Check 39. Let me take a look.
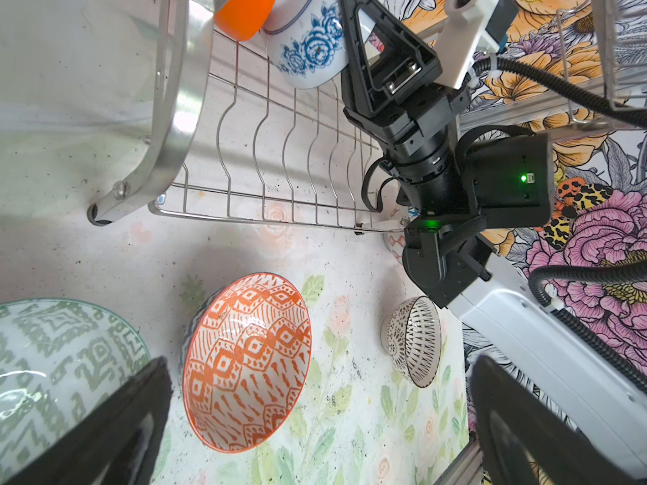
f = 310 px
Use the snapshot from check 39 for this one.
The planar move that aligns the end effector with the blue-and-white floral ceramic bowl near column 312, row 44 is 0.00 meters to the left and 0.08 meters up.
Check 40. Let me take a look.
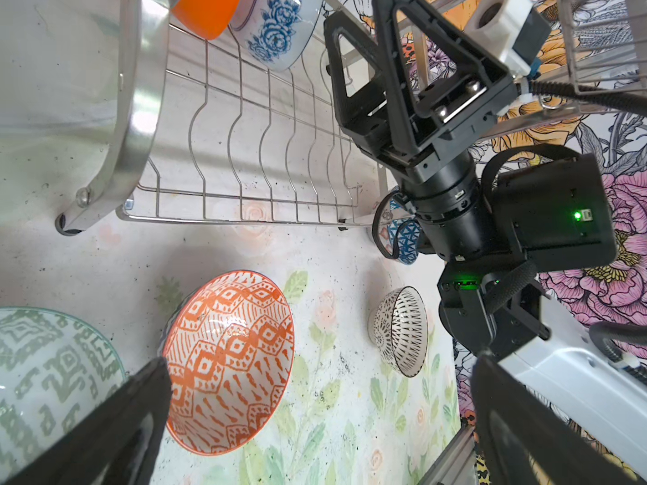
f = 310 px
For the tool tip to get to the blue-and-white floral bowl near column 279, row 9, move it 0.03 meters to the left, 0.10 meters up and 0.21 meters forward.
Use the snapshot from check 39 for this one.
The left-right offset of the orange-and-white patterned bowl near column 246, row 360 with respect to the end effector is 0.07 meters to the left.
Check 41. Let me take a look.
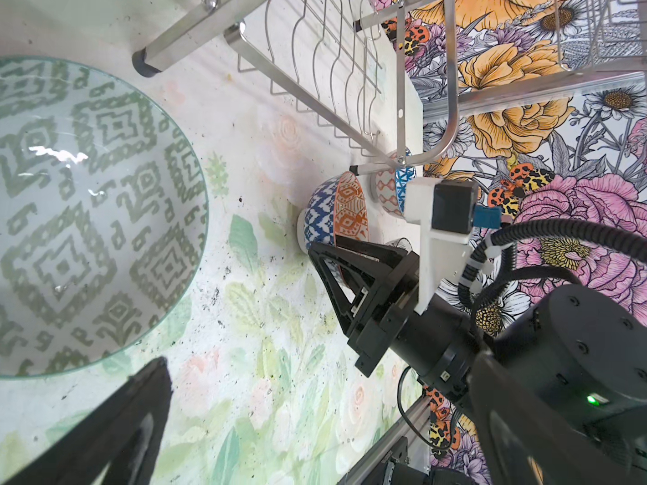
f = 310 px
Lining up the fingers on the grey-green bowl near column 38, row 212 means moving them 0.14 meters to the left and 0.01 meters up.
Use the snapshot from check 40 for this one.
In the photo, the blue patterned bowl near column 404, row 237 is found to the right of the gripper.
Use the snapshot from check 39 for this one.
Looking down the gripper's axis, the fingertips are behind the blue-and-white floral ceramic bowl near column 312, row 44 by 0.18 meters.
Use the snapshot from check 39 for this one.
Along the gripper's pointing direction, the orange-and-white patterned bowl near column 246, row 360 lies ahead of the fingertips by 0.13 meters.
